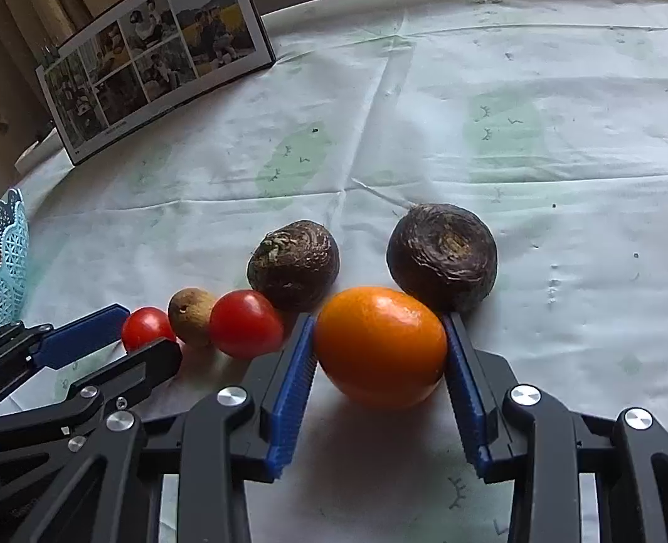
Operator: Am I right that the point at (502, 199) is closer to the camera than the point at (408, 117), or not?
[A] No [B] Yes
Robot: [B]
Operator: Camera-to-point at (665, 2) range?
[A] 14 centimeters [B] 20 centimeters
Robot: [B]
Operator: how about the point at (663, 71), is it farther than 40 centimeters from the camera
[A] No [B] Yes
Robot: [A]
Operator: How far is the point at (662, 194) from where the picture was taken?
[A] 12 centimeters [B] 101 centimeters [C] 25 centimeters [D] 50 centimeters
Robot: [A]
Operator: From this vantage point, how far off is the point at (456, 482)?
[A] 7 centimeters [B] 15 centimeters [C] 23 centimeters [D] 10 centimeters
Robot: [D]
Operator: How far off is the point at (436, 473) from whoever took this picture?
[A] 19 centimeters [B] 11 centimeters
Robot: [B]
